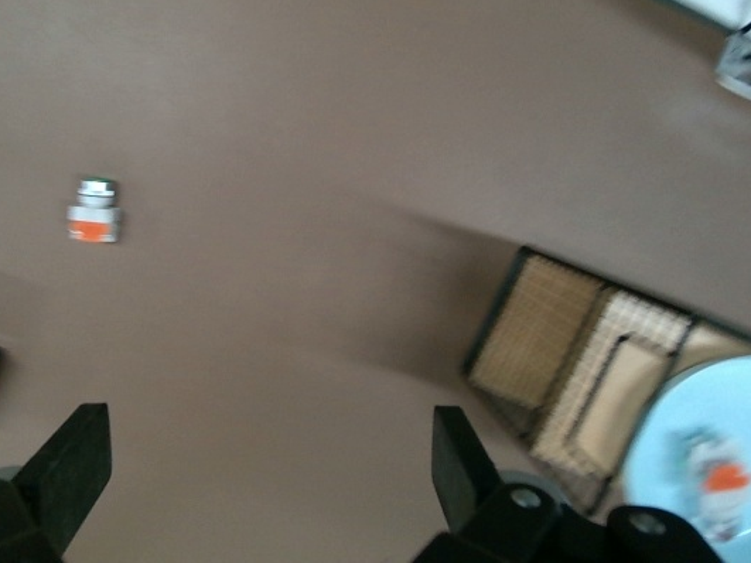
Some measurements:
### Sideways move to line up with the plate at (683, 443), please. Measure in cm. Number only. Use signs: + is right.
32.1

### Tool tip moves 15 cm along its heading. Still short of the plate at (683, 443) afterwards? Answer yes or no.
Yes.

### Give the vertical distance between the gripper's pointing direction and the plate at (683, 443) in the hand-mounted camera view. Measure in cm. Number only. Count up as positive.
-13.8

